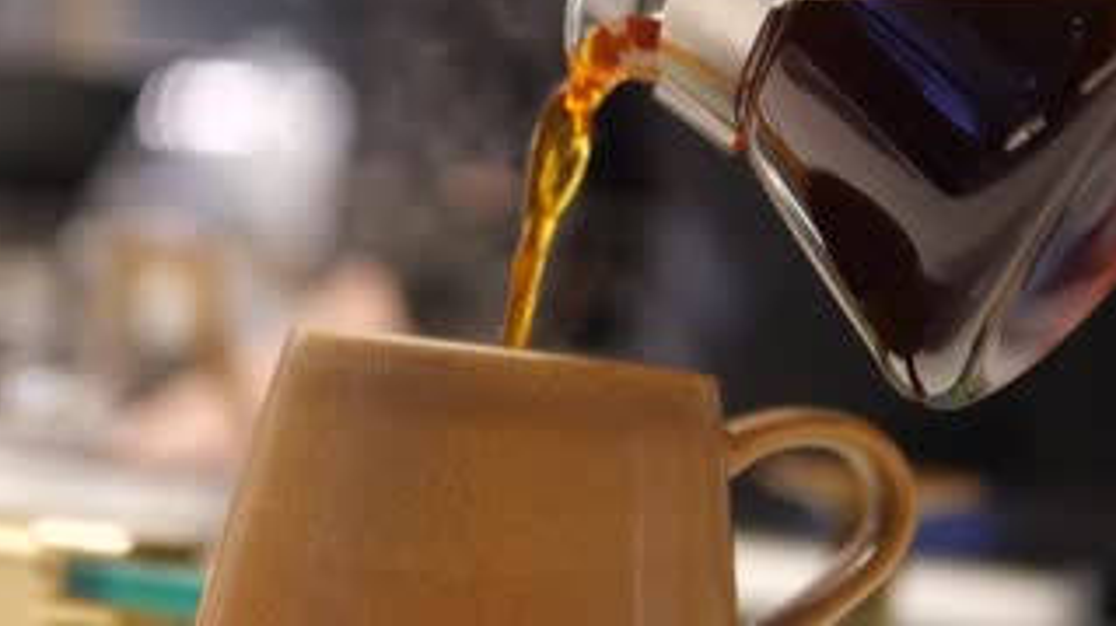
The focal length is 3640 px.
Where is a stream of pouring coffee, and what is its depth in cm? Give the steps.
Location: (568, 155)
Endpoints: (505, 344), (627, 19)
Apparent size = √((627 - 505)² + (344 - 19)²) = 347 px
Actual size ≈ 6.7 cm
Depth = focal length × actual size / apparent size = 3640 × 6.7 / 347 = 70.3 cm
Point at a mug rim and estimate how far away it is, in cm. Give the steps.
Location: (502, 358)
Endpoints: (288, 337), (715, 382)
Apparent size = √((715 - 288)² + (382 - 337)²) = 429 px
Actual size ≈ 7.5 cm
Depth = focal length × actual size / apparent size = 3640 × 7.5 / 429 = 63.6 cm
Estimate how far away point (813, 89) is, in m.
0.644
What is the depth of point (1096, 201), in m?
0.634
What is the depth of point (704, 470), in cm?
65.7
